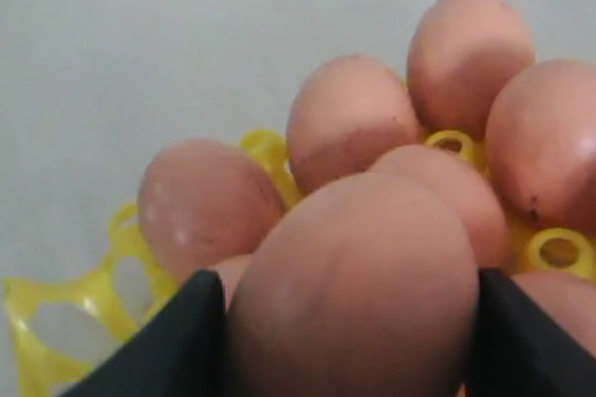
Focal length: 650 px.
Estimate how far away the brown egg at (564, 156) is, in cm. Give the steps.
Actual size: about 4.5 cm
Opposite edges: (555, 227), (578, 63)
Size in the image = sqrt((578 - 555)^2 + (227 - 63)^2) = 166 px
Depth = focal length * actual size / size in the image = 650 * 4.5 / 166 = 17.6 cm
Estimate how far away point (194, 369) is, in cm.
9.3
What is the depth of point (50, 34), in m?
0.41
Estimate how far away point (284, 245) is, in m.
0.10
